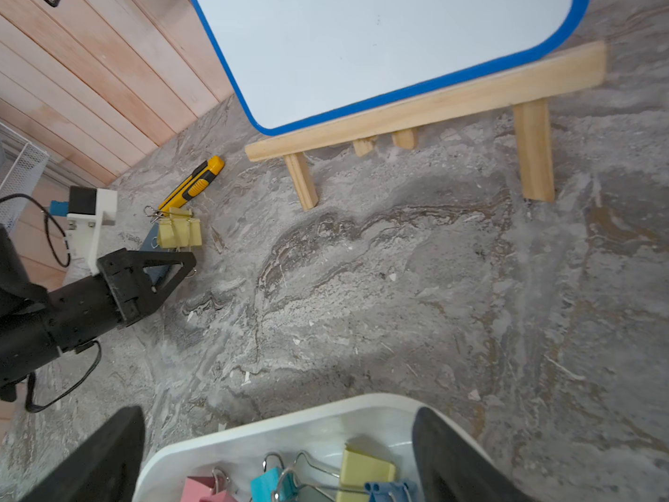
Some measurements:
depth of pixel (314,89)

9.0 in

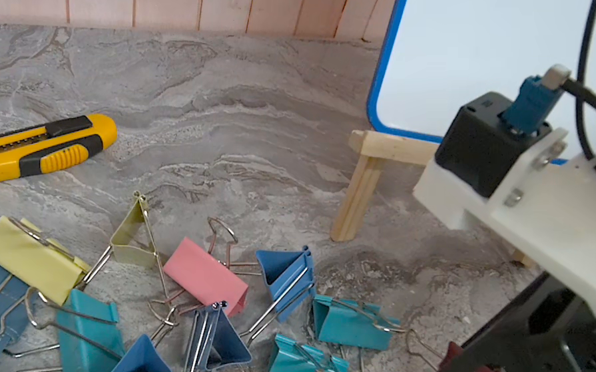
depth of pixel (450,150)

7.7 in

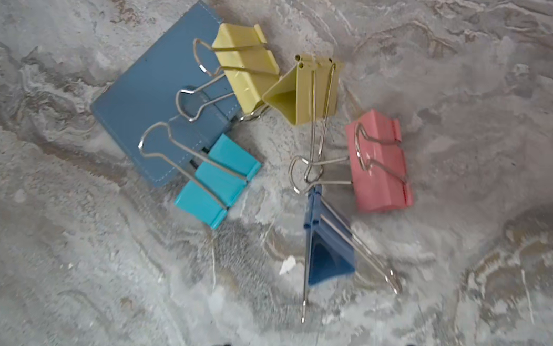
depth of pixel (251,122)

9.9 in

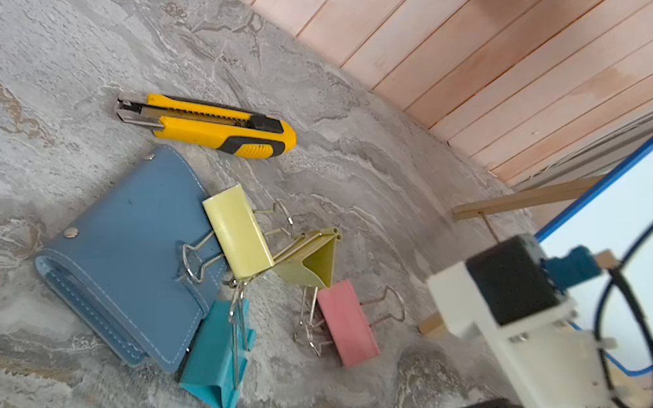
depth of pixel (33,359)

6.3 in

